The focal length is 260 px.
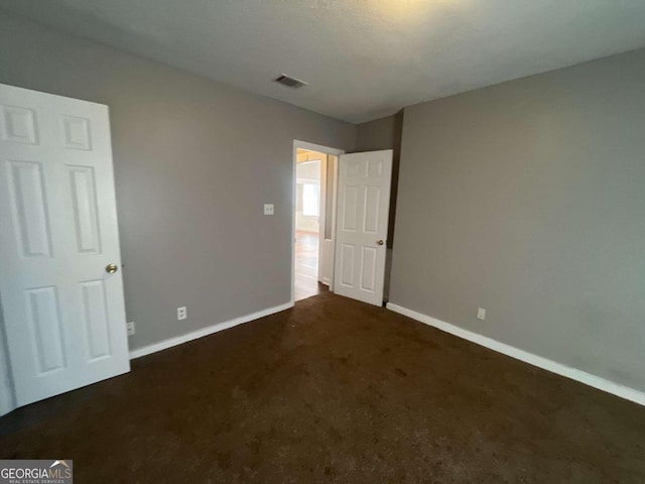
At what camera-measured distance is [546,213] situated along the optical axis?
7.44 feet

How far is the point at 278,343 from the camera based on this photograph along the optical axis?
2.63 metres

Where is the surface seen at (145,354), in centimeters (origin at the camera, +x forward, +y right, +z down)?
(238, -160, 102)

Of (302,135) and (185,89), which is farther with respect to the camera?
(302,135)

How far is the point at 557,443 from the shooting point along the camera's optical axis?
1.62m

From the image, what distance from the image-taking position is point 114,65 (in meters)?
2.00

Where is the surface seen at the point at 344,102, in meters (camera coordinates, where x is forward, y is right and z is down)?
(2.98, 0.25, -1.58)

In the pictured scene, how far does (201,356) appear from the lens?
94.1 inches

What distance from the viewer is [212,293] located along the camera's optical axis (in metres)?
2.76

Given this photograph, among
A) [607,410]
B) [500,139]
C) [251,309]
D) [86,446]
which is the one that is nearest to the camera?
[86,446]

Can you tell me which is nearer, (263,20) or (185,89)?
(263,20)

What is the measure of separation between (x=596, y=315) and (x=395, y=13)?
2.67 metres

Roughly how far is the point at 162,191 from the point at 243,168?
0.82 meters

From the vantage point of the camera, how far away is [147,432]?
1.60m

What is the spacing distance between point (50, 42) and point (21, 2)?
25 centimetres

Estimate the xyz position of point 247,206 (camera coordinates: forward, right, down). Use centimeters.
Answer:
(289, -83, -39)

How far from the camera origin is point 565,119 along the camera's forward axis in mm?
2139

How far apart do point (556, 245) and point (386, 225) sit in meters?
1.69

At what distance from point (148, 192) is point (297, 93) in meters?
1.75

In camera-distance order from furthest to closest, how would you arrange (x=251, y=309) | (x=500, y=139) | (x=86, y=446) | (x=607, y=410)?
(x=251, y=309) > (x=500, y=139) > (x=607, y=410) > (x=86, y=446)

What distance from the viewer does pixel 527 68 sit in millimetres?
2160

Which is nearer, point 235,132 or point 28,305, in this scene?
point 28,305

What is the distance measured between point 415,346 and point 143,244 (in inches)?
107
